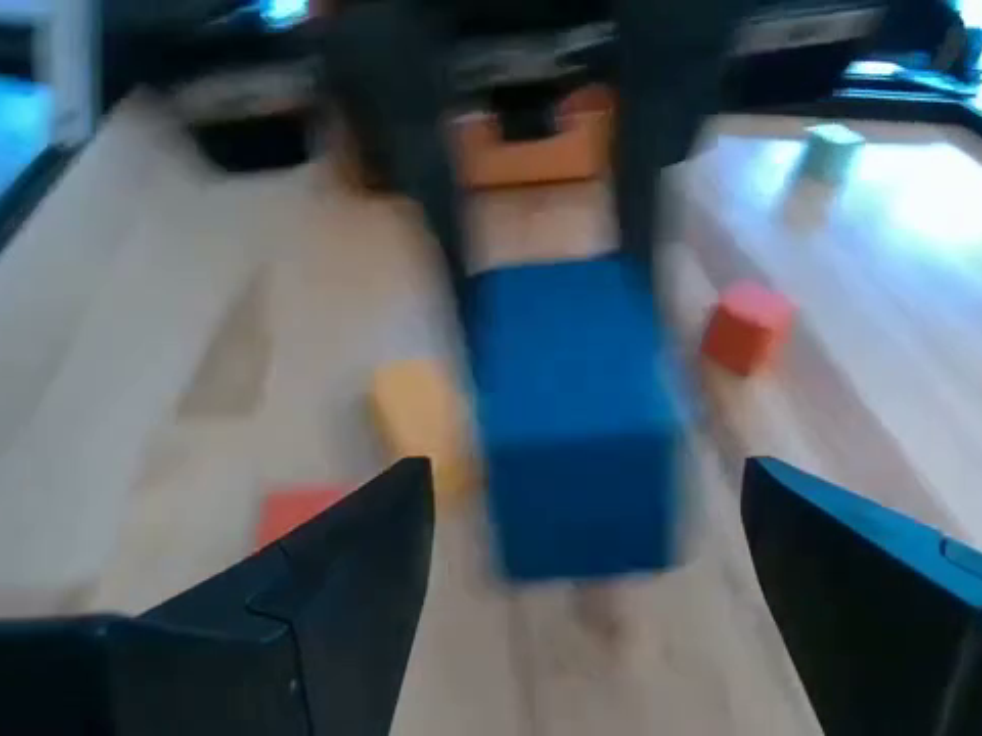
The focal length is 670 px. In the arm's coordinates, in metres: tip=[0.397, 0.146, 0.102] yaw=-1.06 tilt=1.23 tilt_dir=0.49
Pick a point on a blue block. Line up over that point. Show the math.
Blue block: at (577, 422)
Where the gripper would land: (598, 484)
Offset right in the image ~ -0.007 m
Offset up in the image ~ -0.008 m (measured in the arm's xy plane; from this camera angle, the point appears above the landing spot)
Image right, in the arm's axes = (cos(yaw), sin(yaw)) = (cos(-1.06), sin(-1.06)) = (0.489, -0.872)
Image up, in the arm's axes = (-sin(yaw), cos(yaw)) = (0.872, 0.489)
Move = offset right * image right + offset up * image up = -0.007 * (0.489, -0.872) + (-0.008) * (0.872, 0.489) = (-0.010, 0.002) m
Target = tip + move = (0.397, 0.146) + (-0.010, 0.002) = (0.387, 0.148) m
Distance to move = sqrt((-0.010)**2 + 0.002**2) = 0.010 m
Lined up already (within 0.02 m)? 0.010 < 0.02, so yes
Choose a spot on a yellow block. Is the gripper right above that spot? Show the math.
Yellow block: at (420, 407)
Where the gripper would land: (598, 484)
Offset right in the image ~ -0.047 m
Offset up in the image ~ 0.113 m
Image right, in the arm's axes = (cos(yaw), sin(yaw)) = (cos(-1.06), sin(-1.06)) = (0.489, -0.872)
Image up, in the arm's axes = (-sin(yaw), cos(yaw)) = (0.872, 0.489)
Move = offset right * image right + offset up * image up = -0.047 * (0.489, -0.872) + 0.113 * (0.872, 0.489) = (0.076, 0.096) m
Target = tip + move = (0.397, 0.146) + (0.076, 0.096) = (0.473, 0.242) m
Distance to move = sqrt(0.076**2 + 0.096**2) = 0.122 m
Lined up (within 0.02 m)? 0.122 >= 0.02, so no
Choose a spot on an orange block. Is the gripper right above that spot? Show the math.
Orange block: at (751, 319)
Where the gripper would land: (598, 484)
Offset right in the image ~ 0.093 m
Offset up in the image ~ 0.172 m
Image right, in the arm's axes = (cos(yaw), sin(yaw)) = (cos(-1.06), sin(-1.06)) = (0.489, -0.872)
Image up, in the arm's axes = (-sin(yaw), cos(yaw)) = (0.872, 0.489)
Move = offset right * image right + offset up * image up = 0.093 * (0.489, -0.872) + 0.172 * (0.872, 0.489) = (0.195, 0.003) m
Target = tip + move = (0.397, 0.146) + (0.195, 0.003) = (0.592, 0.149) m
Distance to move = sqrt(0.195**2 + 0.003**2) = 0.195 m
Lined up (within 0.02 m)? 0.195 >= 0.02, so no
